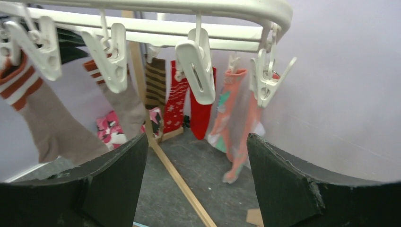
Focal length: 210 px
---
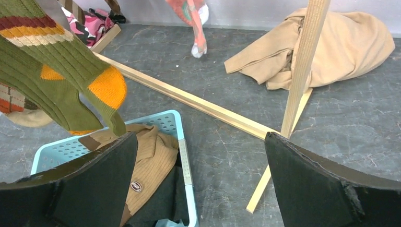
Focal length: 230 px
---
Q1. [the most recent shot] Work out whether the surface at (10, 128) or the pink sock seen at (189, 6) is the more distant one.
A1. The surface at (10, 128)

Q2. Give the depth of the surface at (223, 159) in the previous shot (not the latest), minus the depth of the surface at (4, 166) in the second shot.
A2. 6.6 inches

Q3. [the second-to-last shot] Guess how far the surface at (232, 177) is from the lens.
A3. 24.7 inches

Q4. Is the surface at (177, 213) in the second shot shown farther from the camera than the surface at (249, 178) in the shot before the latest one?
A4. No

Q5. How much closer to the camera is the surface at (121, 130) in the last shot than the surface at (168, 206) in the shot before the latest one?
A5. 10.0 inches

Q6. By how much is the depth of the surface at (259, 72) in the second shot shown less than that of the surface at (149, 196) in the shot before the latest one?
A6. 4.0 inches

